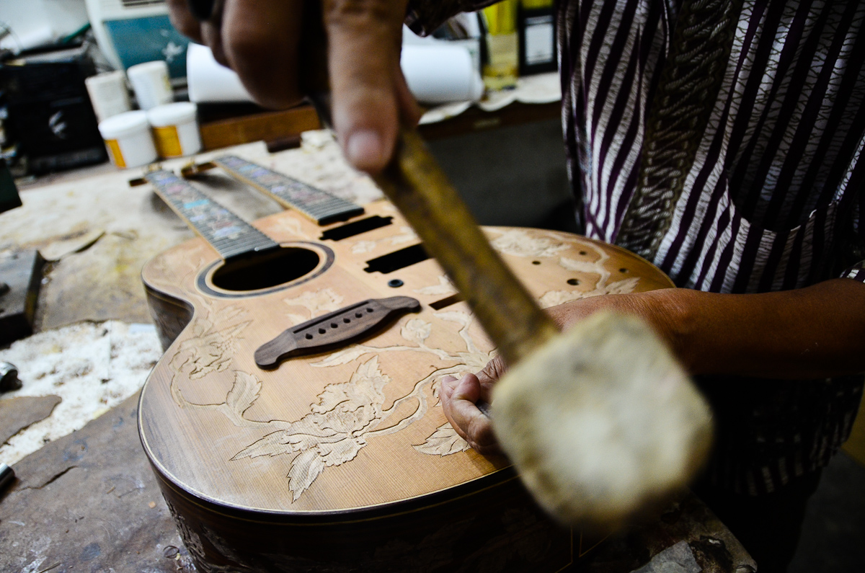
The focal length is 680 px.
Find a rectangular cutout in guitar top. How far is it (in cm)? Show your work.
Pixel: (355, 228)
Endpoints: (321, 237), (393, 218)
Apparent span = sqrt((393 - 321)**2 + (237 - 218)**2) = 74 px
Real span ~ 8.9 cm
Depth = focal length * real span / apparent span = 680 * 8.9 / 74 = 81.8 cm
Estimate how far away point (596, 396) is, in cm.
30.1
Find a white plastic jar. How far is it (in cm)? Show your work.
Pixel: (129, 139)
Endpoints: (113, 115), (145, 164)
Apparent span = sqrt((145 - 113)**2 + (164 - 115)**2) = 59 px
Real span ~ 10.1 cm
Depth = focal length * real span / apparent span = 680 * 10.1 / 59 = 116.4 cm
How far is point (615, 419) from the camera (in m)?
0.300
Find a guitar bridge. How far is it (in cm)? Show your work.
Pixel: (333, 329)
Endpoints: (255, 358), (416, 300)
Apparent span = sqrt((416 - 255)**2 + (358 - 300)**2) = 171 px
Real span ~ 14.9 cm
Depth = focal length * real span / apparent span = 680 * 14.9 / 171 = 59.3 cm
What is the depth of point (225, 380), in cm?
54.5
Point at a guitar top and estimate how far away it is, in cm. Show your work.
Pixel: (338, 390)
Endpoints: (139, 424), (649, 264)
Apparent span = sqrt((649 - 139)**2 + (424 - 264)**2) = 535 px
Real span ~ 43.2 cm
Depth = focal length * real span / apparent span = 680 * 43.2 / 535 = 54.9 cm
